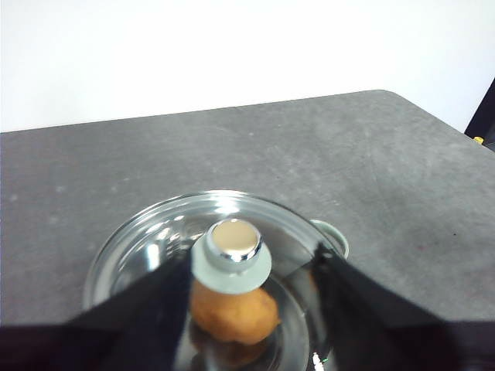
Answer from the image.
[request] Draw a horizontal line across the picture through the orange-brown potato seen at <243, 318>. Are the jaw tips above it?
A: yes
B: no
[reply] A
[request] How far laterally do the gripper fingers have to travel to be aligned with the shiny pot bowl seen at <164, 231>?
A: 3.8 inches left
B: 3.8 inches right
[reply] A
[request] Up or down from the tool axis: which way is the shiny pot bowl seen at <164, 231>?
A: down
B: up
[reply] A
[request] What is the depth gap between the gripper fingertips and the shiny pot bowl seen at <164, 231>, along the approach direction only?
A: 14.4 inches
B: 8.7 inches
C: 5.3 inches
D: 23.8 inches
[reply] B
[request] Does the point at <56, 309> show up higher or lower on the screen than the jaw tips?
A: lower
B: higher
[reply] A
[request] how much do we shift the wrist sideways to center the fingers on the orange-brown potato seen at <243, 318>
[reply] 0.4 inches left.
